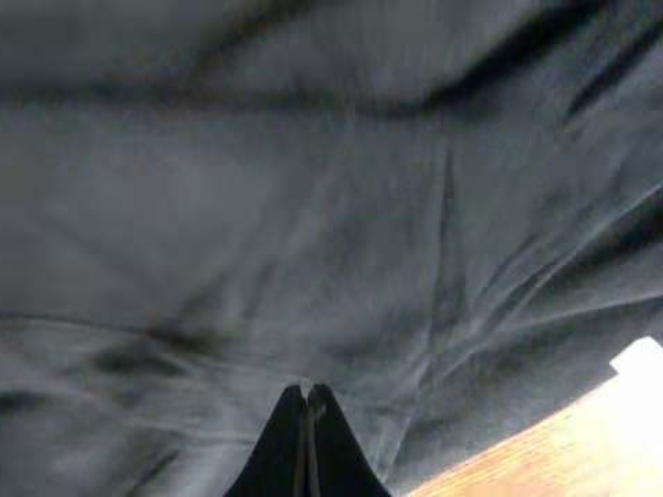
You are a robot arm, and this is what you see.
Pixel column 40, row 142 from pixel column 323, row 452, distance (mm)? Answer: A straight line from pixel column 40, row 142 to pixel column 323, row 452 would be 105 mm long.
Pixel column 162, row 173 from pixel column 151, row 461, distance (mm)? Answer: A straight line from pixel column 162, row 173 to pixel column 151, row 461 would be 95 mm long.
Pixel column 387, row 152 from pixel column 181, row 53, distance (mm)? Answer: A straight line from pixel column 387, row 152 to pixel column 181, row 53 would be 58 mm long.
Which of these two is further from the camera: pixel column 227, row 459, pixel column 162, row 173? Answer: Seen from the camera, of pixel column 227, row 459 and pixel column 162, row 173 the further one is pixel column 227, row 459.
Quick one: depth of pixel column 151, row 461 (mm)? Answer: Measured from the camera, pixel column 151, row 461 is 145 mm away.
